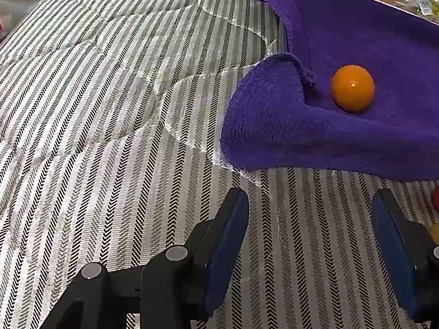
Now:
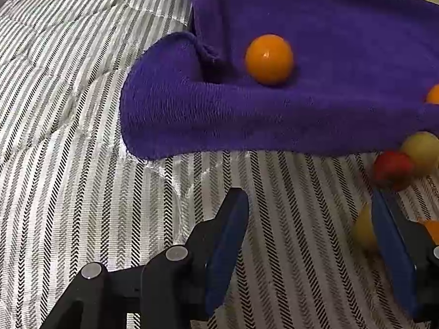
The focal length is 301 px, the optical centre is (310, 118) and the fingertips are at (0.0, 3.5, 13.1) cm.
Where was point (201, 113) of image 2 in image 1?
[309, 133]
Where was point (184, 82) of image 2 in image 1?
[298, 105]
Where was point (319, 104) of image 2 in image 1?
[404, 136]
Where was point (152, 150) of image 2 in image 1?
[250, 161]
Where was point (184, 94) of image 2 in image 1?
[297, 115]
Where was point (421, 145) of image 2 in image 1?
out of view
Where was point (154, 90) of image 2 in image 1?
[267, 107]
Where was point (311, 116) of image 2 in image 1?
[396, 145]
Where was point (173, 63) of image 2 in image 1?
[281, 83]
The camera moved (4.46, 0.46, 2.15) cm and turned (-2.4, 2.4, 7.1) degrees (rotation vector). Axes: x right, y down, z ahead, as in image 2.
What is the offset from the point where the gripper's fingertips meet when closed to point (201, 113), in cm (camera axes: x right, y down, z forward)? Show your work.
Match in image 1: (309, 133)
Lens distortion: small
Without the rotation = (309, 133) rotated by (2.4, -2.4, -7.1) degrees = (298, 121)
Parallax in x = 298 − 201 = 97 px
Pixels from centre = 298 − 310 = -12 px
Depth = (focal length × move right − pixels from centre × move ahead) / parallax = (301 × 4.46 − (-12) × 2.15) / 97 = (1342.46 − (-25.8)) / 97 = 1368.26 / 97 = 14.1 cm
Right of the camera ≈ -5.3 cm
Down from the camera ≈ -0.3 cm
Offset = (right, down, depth) − fingertips = (-5.3, -0.3, 14.1) − (0.0, 3.5, 13.1) = (-5.3, -3.8, 1.0) cm
Would the fingertips close on that exact spot? no
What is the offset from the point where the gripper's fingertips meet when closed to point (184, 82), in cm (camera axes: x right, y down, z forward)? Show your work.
Match in image 1: (298, 105)
Lens distortion: too large to triangulate
Depth by eye ≈ 13.0 cm
Right of the camera ≈ -5.8 cm
Down from the camera ≈ -1.7 cm
Offset = (right, down, depth) − fingertips = (-5.8, -1.7, 13.0) − (0.0, 3.5, 13.1) = (-5.8, -5.2, -0.1) cm
Would the fingertips close on that exact spot? no
